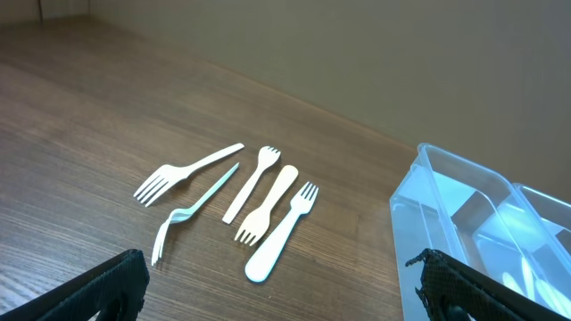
Q1. Find the gripper displacement, left-right and up-down in the camera view, that aligns it with the thin white handle at (x=260, y=264). Use centimeters. Roughly is fine. Spell it out.
A1. two centimetres left and fourteen centimetres down

Q2. Give the horizontal offset in the image from the fingertips to the white fork at (x=254, y=226). Use centimeters. Roughly is fine. Spell it out.
A2. three centimetres left

Q3. so is the white utensil at (x=268, y=156) left of the tool tip or what
A3. yes

